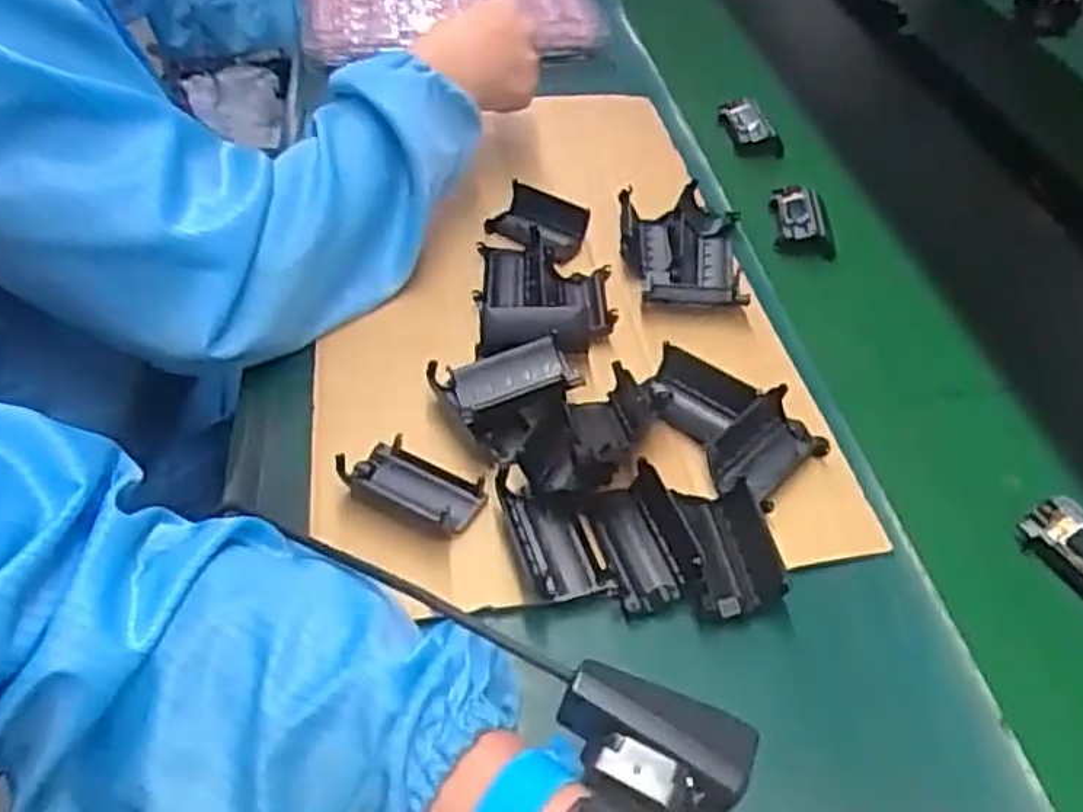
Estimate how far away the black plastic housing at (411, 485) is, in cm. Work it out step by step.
Opposite edges: (336, 454), (471, 523)
Actual size ≈ 8.1 cm
Size in pixels = √((471 − 336)² + (523 − 454)²) = 152 px
Focal length ≈ 880 px
Distance = focal length × actual size ÷ size in pixels = 880 × 8.1 ÷ 152 = 46.9 cm
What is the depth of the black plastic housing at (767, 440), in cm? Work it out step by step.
Opposite edges: (719, 494), (795, 419)
Actual size ≈ 6.0 cm
Size in pixels = √((795 − 719)² + (494 − 419)²) = 107 px
Distance = focal length × actual size ÷ size in pixels = 880 × 6.0 ÷ 107 = 49.3 cm
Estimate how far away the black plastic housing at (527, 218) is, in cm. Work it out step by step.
Opposite edges: (488, 219), (576, 255)
Actual size ≈ 7.1 cm
Size in pixels = √((576 − 488)² + (255 − 219)²) = 95 px
Distance = focal length × actual size ÷ size in pixels = 880 × 7.1 ÷ 95 = 65.8 cm
